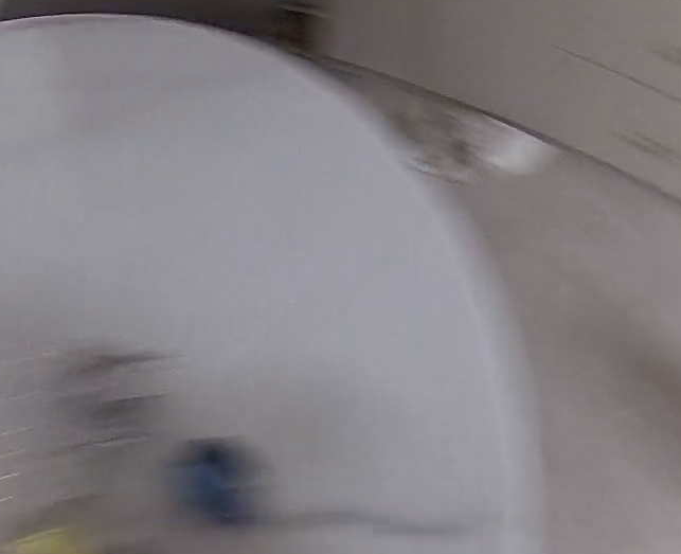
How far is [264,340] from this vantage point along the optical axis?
0.406m

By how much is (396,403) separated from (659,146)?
165.9cm

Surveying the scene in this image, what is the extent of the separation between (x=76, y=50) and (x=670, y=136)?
1.569m

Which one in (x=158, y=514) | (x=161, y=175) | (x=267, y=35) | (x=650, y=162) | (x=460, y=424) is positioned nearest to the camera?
(x=158, y=514)

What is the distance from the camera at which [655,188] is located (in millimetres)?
1800

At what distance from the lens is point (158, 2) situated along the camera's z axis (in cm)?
81.5

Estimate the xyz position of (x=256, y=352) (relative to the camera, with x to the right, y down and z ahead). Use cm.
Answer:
(-5.2, 4.6, 40.0)

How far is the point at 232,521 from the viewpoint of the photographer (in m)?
0.319

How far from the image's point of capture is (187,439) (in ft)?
1.160

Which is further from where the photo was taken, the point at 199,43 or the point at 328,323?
the point at 199,43

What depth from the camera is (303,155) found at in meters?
0.548

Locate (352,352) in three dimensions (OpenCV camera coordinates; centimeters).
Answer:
(0.7, 4.6, 40.2)

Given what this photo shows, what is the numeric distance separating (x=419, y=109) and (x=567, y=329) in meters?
0.919

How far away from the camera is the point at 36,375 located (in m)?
0.379

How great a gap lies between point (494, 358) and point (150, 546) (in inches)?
9.33

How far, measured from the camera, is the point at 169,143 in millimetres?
557

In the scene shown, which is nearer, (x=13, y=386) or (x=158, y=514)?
(x=158, y=514)
